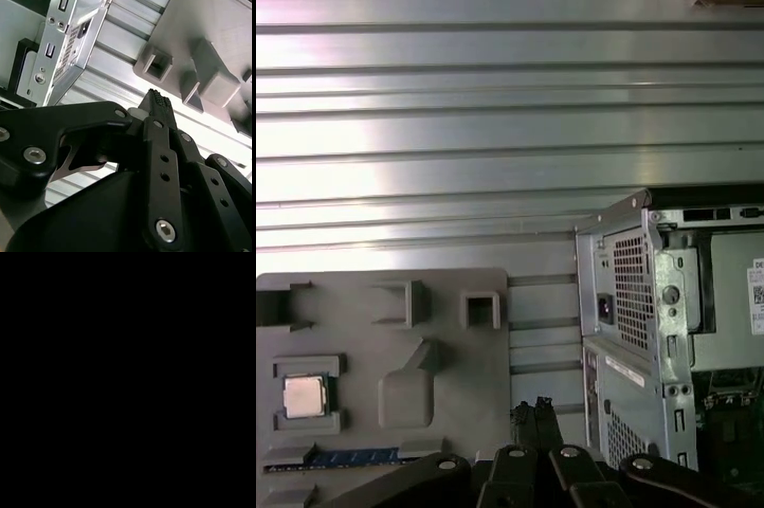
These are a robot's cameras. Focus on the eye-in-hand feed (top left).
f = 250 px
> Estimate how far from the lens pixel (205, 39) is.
roughly 327 mm
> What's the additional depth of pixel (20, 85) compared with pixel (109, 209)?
roughly 146 mm
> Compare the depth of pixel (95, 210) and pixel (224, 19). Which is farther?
pixel (224, 19)
